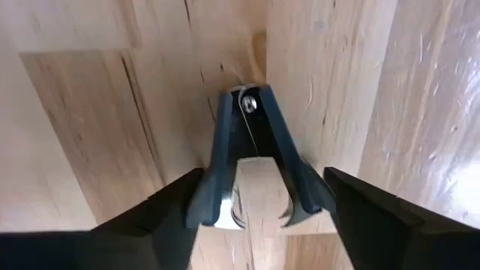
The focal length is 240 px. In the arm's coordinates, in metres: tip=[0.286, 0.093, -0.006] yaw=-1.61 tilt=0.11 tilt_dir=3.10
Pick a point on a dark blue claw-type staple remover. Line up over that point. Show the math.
Dark blue claw-type staple remover: pixel (244, 136)
Spot straight below the gripper: (266, 176)
Offset right in the image ≈ -0.010 m
Offset up in the image ≈ 0.027 m
Image right, in the arm's axes = (cos(yaw), sin(yaw)) = (cos(-1.61), sin(-1.61)) = (-0.039, -0.999)
Image up, in the arm's axes = (-sin(yaw), cos(yaw)) = (0.999, -0.039)
Move = offset right * image right + offset up * image up = -0.010 * (-0.039, -0.999) + 0.027 * (0.999, -0.039) = (0.027, 0.009) m
New position = tip + move = (0.286, 0.093) + (0.027, 0.009) = (0.313, 0.102) m
Length of the move = sqrt(0.027^2 + 0.009^2) = 0.028 m
Lined up before the move (within 0.02 m)? 0.028 >= 0.02, so no
